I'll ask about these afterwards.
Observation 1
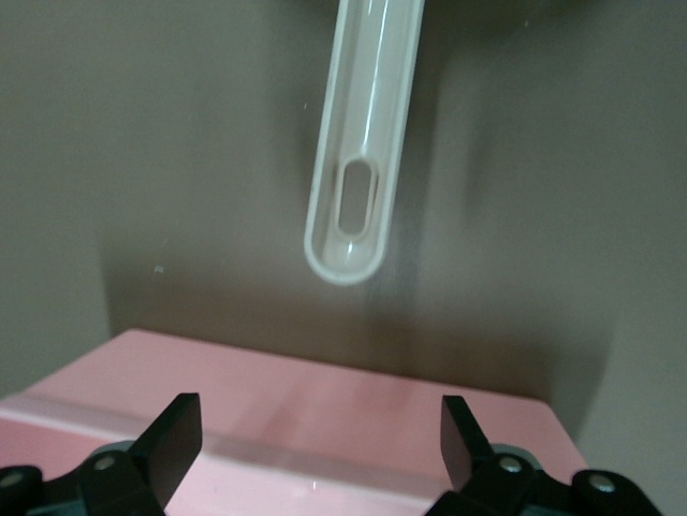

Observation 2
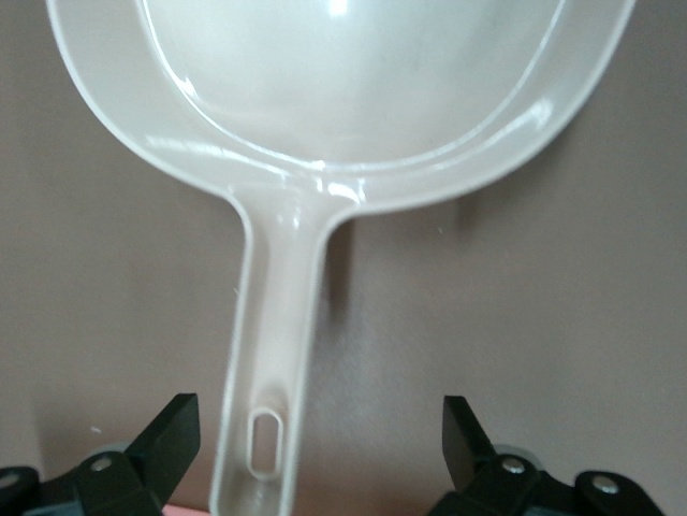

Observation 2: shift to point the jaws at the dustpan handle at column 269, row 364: left 20 mm, up 22 mm
